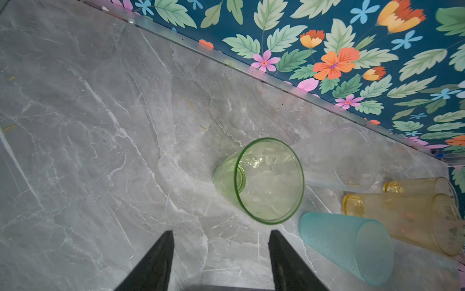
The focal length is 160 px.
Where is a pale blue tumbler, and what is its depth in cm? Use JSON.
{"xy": [351, 239], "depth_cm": 22.5}
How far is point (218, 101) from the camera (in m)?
0.323
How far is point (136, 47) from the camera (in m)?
0.293
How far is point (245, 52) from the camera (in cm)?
34.8
